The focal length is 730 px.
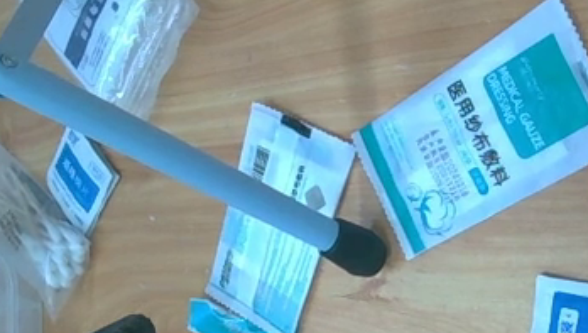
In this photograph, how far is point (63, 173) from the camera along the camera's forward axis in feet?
1.47

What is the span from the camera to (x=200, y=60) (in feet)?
1.23

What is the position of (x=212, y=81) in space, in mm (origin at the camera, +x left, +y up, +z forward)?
(38, 40, 371)

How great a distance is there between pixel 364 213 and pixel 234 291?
0.09 metres

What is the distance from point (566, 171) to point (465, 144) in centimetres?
4.2

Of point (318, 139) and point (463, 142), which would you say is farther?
point (318, 139)

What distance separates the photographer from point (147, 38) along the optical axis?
375mm

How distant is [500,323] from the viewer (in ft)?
0.90

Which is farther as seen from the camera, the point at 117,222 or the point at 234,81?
the point at 117,222

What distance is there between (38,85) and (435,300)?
0.17 meters

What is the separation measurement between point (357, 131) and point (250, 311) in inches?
4.21

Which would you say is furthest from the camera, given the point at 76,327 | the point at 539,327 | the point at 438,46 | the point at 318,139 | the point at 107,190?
the point at 76,327

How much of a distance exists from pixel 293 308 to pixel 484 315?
9.7 centimetres

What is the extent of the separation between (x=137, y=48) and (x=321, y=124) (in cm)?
10.9

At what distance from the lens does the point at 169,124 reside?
1.284 ft

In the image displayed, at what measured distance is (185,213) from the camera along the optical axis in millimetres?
387

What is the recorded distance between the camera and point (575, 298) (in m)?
0.25

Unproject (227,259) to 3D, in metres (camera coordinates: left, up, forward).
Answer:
(0.032, -0.047, 0.365)

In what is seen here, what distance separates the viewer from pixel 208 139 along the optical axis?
0.37 meters

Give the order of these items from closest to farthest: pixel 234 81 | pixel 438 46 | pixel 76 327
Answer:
pixel 438 46
pixel 234 81
pixel 76 327

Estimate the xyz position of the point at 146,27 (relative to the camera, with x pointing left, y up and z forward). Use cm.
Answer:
(6.9, 6.6, 37.4)

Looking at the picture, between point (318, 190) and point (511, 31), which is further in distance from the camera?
point (318, 190)

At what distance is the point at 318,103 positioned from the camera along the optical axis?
329 mm
